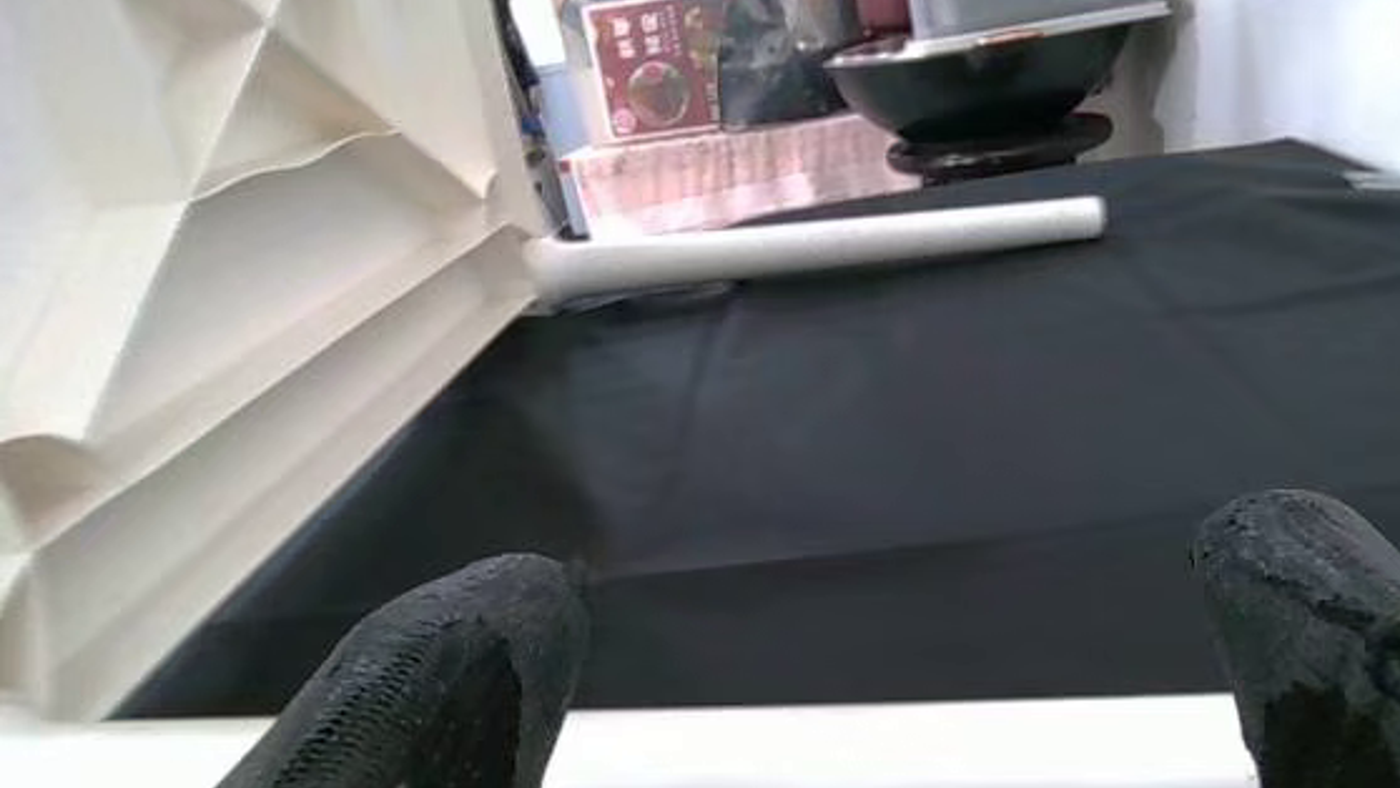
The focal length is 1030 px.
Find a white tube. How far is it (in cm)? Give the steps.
Location: (771, 252)
Edge pixels: (536, 275), (1102, 231)
Apparent size = sqrt((1102 - 536)^2 + (275 - 231)^2) = 568 px
Real size ≈ 36.7 cm
Depth = focal length * real size / apparent size = 1030 * 36.7 / 568 = 66.6 cm
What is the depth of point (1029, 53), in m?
1.092
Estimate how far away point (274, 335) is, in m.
0.405
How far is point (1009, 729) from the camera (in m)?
0.231
